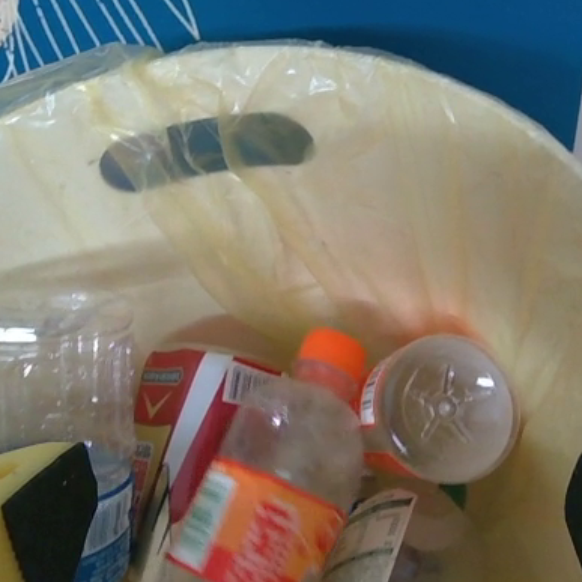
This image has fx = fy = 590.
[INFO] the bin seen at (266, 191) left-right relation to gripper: Left.
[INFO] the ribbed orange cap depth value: 27.7 centimeters.
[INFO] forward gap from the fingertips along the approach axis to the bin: 16.8 centimeters.
